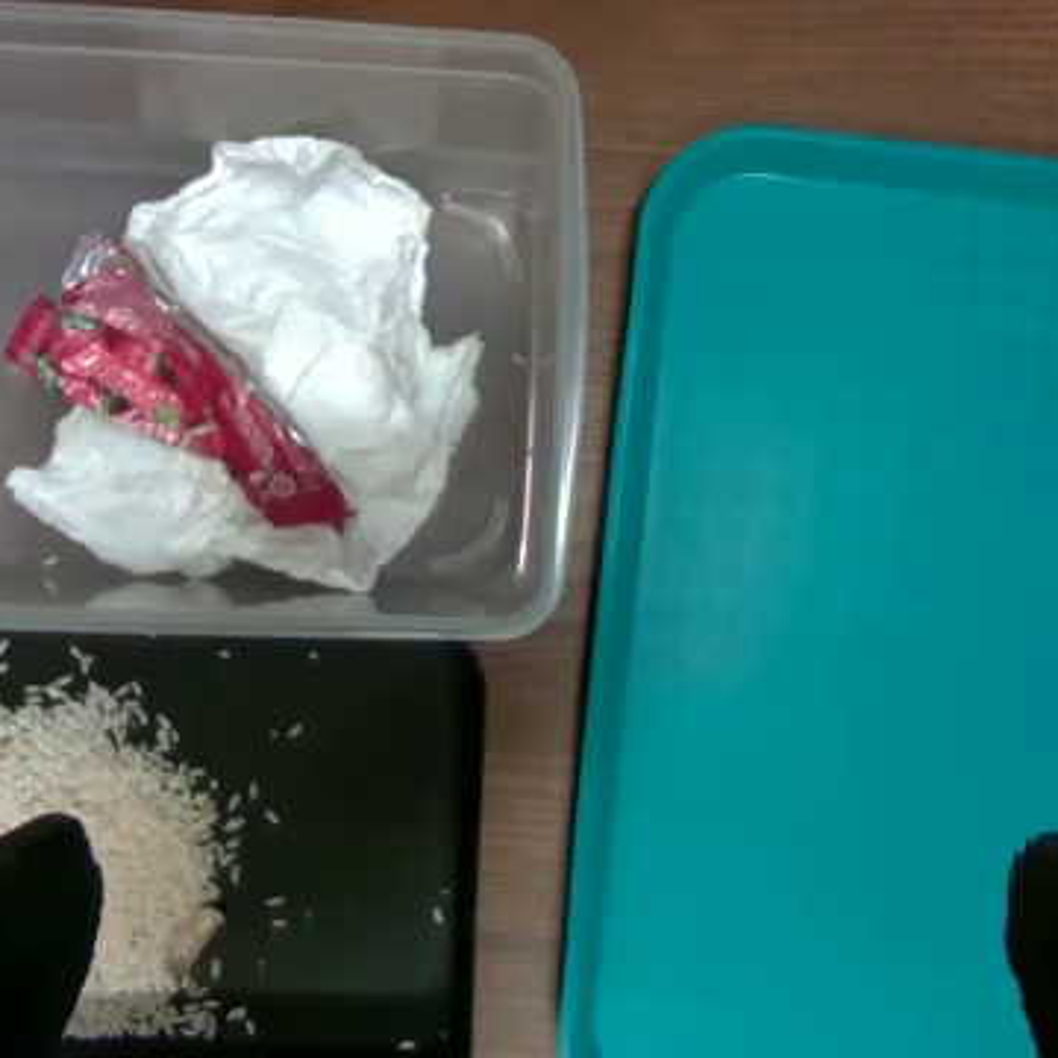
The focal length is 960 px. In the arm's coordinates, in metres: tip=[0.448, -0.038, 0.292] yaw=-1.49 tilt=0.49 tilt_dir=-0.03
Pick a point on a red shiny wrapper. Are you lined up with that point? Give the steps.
Red shiny wrapper: pixel (107, 348)
Going straight down, the gripper lands at: (513, 637)
Error right in the picture ≈ -0.150 m
Error up in the picture ≈ 0.106 m
Picture right, in the arm's axes = (cos(yaw), sin(yaw)) = (cos(-1.49), sin(-1.49)) = (0.081, -0.997)
Picture up, in the arm's axes = (-sin(yaw), cos(yaw)) = (0.997, 0.081)
Move = error right × picture right + error up × picture up = -0.150 × (0.081, -0.997) + 0.106 × (0.997, 0.081) = (0.094, 0.158) m
New position = tip + move = (0.448, -0.038) + (0.094, 0.158) = (0.542, 0.120) m
Distance to move = √(0.094² + 0.158²) = 0.184 m
Lined up (within 0.02 m)? 0.184 ≥ 0.02, so no
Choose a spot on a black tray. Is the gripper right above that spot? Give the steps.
Black tray: pixel (351, 985)
Going straight down, the gripper lands at: (513, 637)
Error right in the picture ≈ -0.064 m
Error up in the picture ≈ -0.140 m
Picture right, in the arm's axes = (cos(yaw), sin(yaw)) = (cos(-1.49), sin(-1.49)) = (0.081, -0.997)
Picture up, in the arm's axes = (-sin(yaw), cos(yaw)) = (0.997, 0.081)
Move = error right × picture right + error up × picture up = -0.064 × (0.081, -0.997) + (-0.140) × (0.997, 0.081) = (-0.145, 0.052) m
New position = tip + move = (0.448, -0.038) + (-0.145, 0.052) = (0.303, 0.014) m
Distance to move = √((-0.145)² + 0.052²) = 0.154 m
Lined up (within 0.02 m)? 0.154 ≥ 0.02, so no
